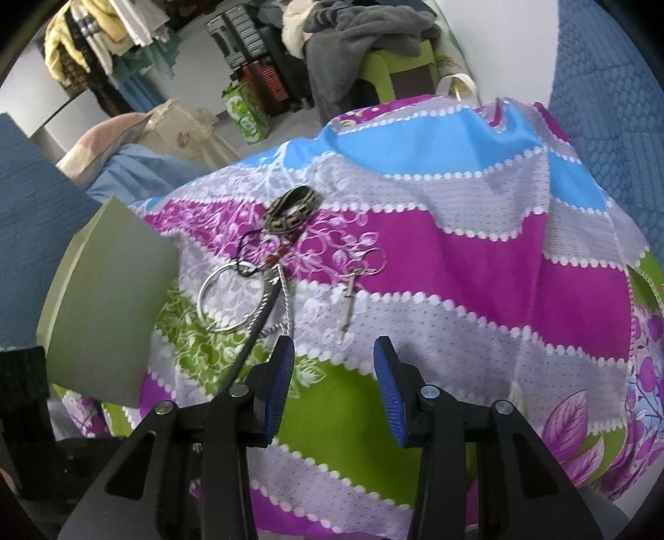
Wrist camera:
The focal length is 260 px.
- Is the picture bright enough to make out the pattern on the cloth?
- Yes, the lighting is good enough to see the cloth's pattern clearly.
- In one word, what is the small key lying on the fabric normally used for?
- Unlocking
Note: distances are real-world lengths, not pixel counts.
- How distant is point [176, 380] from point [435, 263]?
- 203 millimetres
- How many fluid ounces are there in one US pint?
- There are 16 US fluid ounces in one US pint.
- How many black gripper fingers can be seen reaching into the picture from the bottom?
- Two black gripper fingers are visible.
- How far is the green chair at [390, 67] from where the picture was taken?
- 406 millimetres
